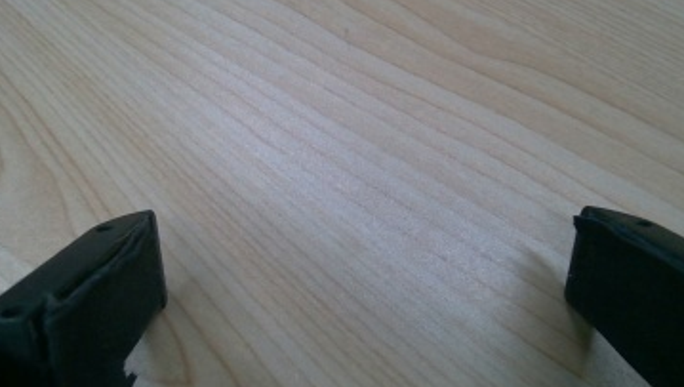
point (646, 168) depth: 11.4 cm
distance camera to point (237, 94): 12.1 cm
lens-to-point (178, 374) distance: 8.8 cm
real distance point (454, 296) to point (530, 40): 8.8 cm
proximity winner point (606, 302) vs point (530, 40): Point (606, 302)
